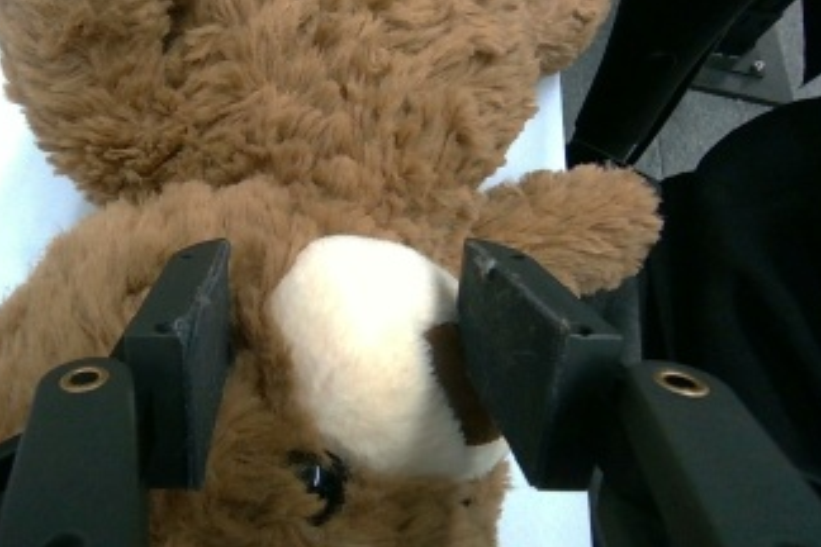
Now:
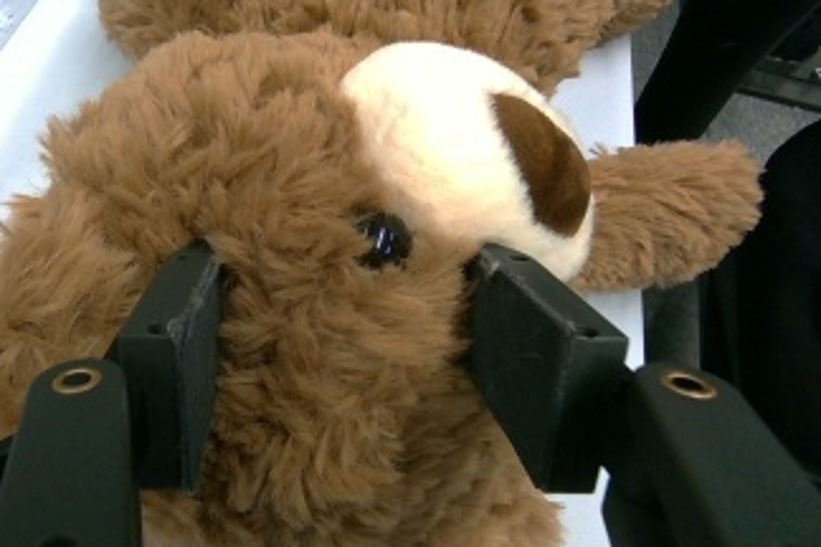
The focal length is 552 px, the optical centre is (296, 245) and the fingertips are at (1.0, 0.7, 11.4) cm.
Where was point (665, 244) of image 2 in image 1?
[587, 280]
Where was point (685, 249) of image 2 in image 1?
[604, 279]
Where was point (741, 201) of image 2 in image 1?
[645, 231]
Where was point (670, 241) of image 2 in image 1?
[591, 277]
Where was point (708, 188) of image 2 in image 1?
[616, 230]
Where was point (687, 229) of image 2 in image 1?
[604, 265]
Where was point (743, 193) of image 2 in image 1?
[647, 224]
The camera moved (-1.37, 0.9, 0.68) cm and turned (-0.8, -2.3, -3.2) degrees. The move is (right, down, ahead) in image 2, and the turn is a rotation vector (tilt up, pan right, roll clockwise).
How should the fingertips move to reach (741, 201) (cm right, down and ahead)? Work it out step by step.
In image 1: (645, 231)
Lens distortion: small
With the camera's turn undone = (645, 231) rotated by (0.8, 2.3, 3.2) degrees = (677, 243)
Disparity in x = 677 - 741 = -64 px
Pixels from centre = 677 - 296 = 381 px
Depth = (focal length · move right - pixels from centre · move ahead) / disparity = (552 · (-1.37) - 381 · 0.68) / (-64) = (-756.24 - 259.08) / (-64) = -1015.32 / (-64) = 15.9 cm
Right of the camera ≈ 13.0 cm
Down from the camera ≈ -1.3 cm
From the fingertips = (right, down, depth) - fingertips = (13.0, -1.3, 15.9) - (1.0, 0.7, 11.4) = (12.0, -2.0, 4.5) cm
Between the fingers? no
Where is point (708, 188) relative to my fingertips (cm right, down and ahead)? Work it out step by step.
In image 1: (616, 230)
Lens distortion: small
With the camera's turn undone = (616, 230) rotated by (0.8, 2.3, 3.2) degrees = (647, 241)
Disparity in x = 647 - 708 = -61 px
Pixels from centre = 647 - 296 = 351 px
Depth = (focal length · move right - pixels from centre · move ahead) / disparity = (552 · (-1.37) - 351 · 0.68) / (-61) = (-756.24 - 238.68) / (-61) = -994.92 / (-61) = 16.3 cm
Right of the camera = (x - centre x) · depth / focal length = (708 - 296) · 16.3 / 552 = 12.2 cm
Down from the camera = (y - centre y) · depth / focal length = (188 - 245) · 16.3 / 552 = -1.7 cm
From the fingertips = (right, down, depth) - fingertips = (12.2, -1.7, 16.3) - (1.0, 0.7, 11.4) = (11.2, -2.4, 4.9) cm
Between the fingers? no
